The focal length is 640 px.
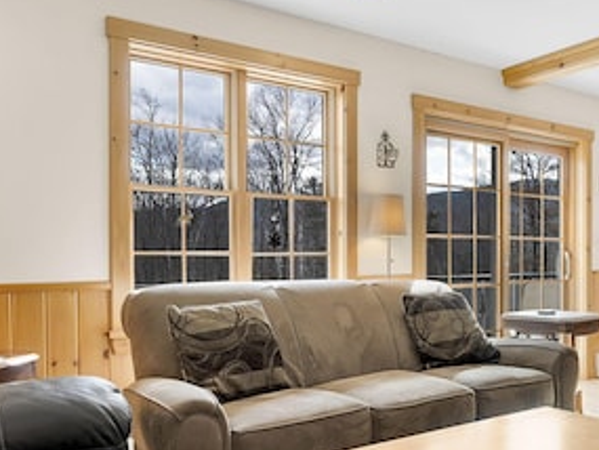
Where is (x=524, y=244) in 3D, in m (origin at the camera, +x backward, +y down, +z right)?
(-5.04, 0.17, 1.87)

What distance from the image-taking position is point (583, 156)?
5221 mm

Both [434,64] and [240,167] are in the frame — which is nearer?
[240,167]

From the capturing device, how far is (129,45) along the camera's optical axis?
3448mm

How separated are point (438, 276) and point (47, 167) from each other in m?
2.64

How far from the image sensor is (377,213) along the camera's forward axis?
3.81 metres

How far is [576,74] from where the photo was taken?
4.64 meters

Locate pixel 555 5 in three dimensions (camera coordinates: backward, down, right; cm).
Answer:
(-349, -124, 146)

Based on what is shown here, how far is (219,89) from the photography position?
378cm

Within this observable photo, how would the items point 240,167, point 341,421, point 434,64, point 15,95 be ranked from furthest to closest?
point 434,64 → point 240,167 → point 15,95 → point 341,421

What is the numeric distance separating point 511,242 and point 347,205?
5.63 ft

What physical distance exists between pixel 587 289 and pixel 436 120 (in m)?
2.11

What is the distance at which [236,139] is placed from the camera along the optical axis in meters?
3.77

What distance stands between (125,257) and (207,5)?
1.42 meters

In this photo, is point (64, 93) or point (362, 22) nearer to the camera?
point (64, 93)

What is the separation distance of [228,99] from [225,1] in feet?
1.73

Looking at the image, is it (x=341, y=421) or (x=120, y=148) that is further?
(x=120, y=148)

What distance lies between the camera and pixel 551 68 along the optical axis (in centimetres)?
431

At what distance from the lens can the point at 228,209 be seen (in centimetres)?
376

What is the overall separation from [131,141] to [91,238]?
557mm

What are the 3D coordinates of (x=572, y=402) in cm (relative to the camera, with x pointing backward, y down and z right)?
(-303, 91, 140)

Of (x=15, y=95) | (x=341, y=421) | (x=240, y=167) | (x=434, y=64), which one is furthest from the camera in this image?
(x=434, y=64)

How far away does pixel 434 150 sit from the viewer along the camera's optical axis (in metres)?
4.59
